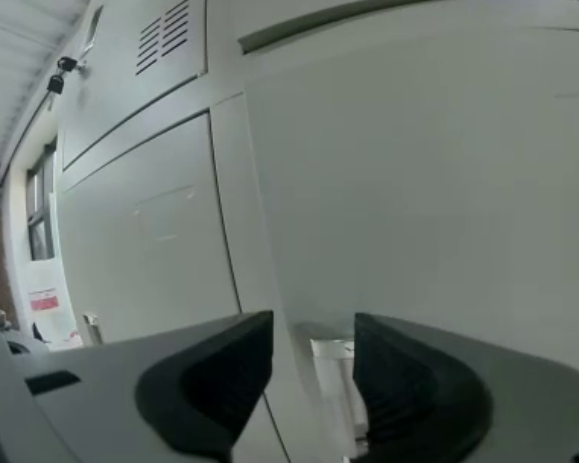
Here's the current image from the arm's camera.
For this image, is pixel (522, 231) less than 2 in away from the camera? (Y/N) N
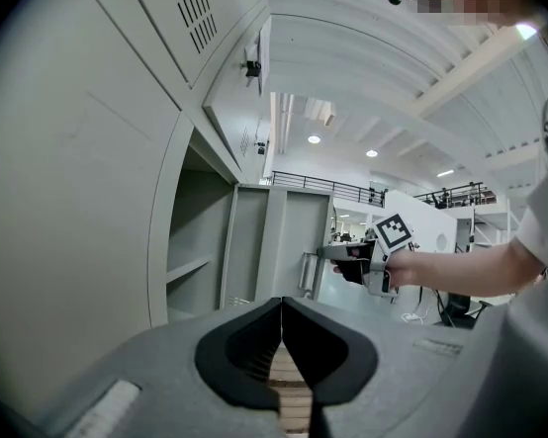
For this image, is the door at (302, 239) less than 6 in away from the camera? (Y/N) N
